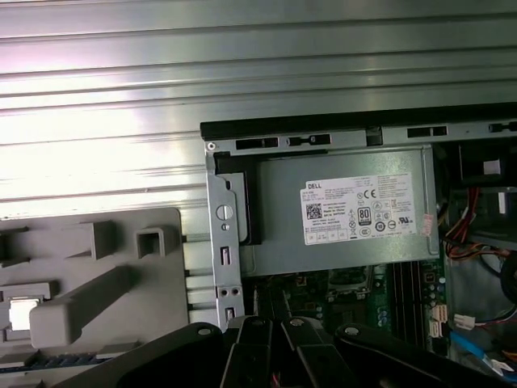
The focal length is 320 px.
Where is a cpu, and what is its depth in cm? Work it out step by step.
Location: (22, 313)
Opposite edges: (24, 329), (25, 298)
Apparent size = sqrt((25 - 24)**2 + (329 - 298)**2) = 31 px
Actual size ~ 3.4 cm
Depth = focal length * actual size / apparent size = 320 * 3.4 / 31 = 35.1 cm
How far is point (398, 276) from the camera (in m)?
0.36
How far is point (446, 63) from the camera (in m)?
0.37
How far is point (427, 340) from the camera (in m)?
0.36
